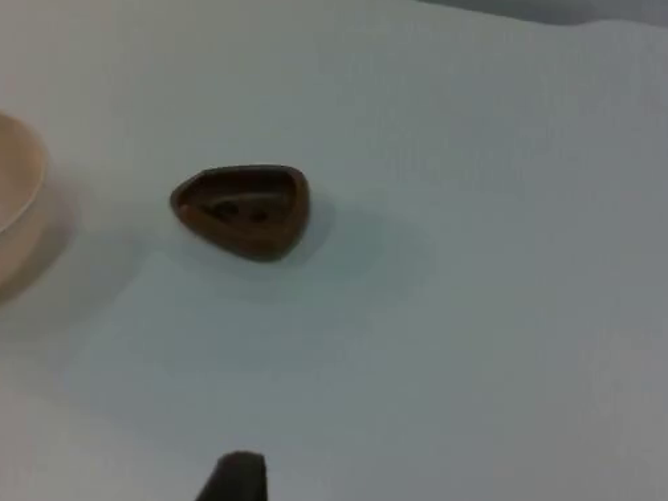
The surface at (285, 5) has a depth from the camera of 72 centimetres.
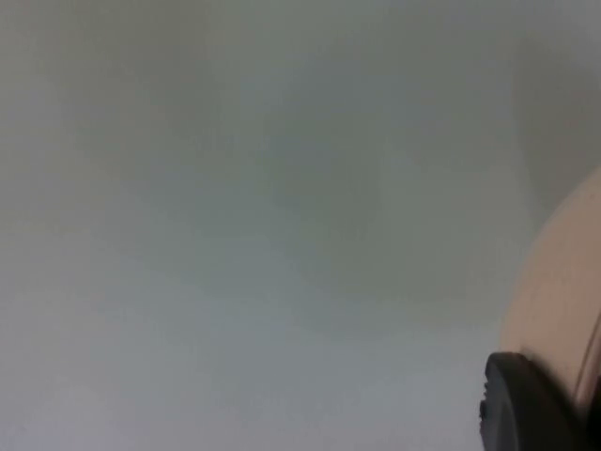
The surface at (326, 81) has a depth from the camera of 24 centimetres.
